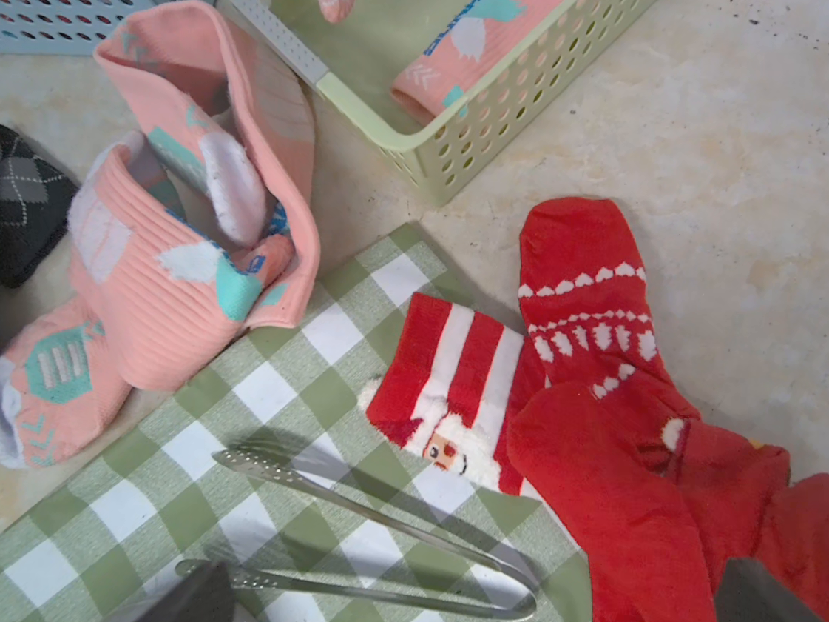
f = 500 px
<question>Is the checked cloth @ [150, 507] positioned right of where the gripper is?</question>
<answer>No</answer>
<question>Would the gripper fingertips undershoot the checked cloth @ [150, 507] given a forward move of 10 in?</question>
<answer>No</answer>
